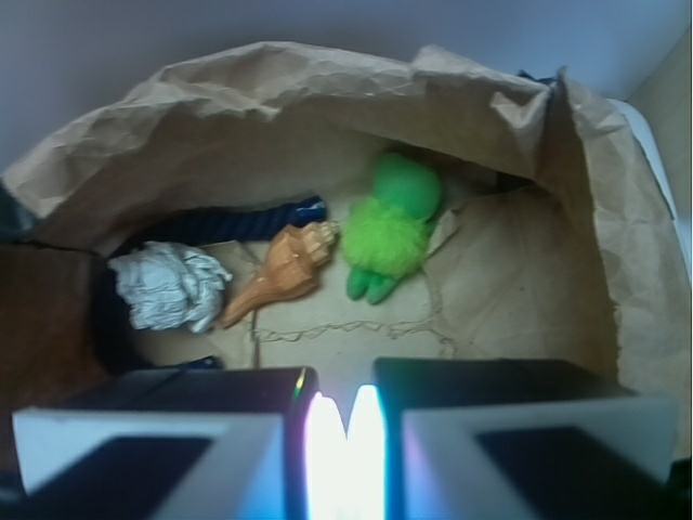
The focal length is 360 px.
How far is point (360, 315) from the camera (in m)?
0.204
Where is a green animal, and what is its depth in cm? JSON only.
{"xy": [386, 232], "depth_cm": 18.2}
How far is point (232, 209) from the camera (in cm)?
21.3
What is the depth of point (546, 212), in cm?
18.2
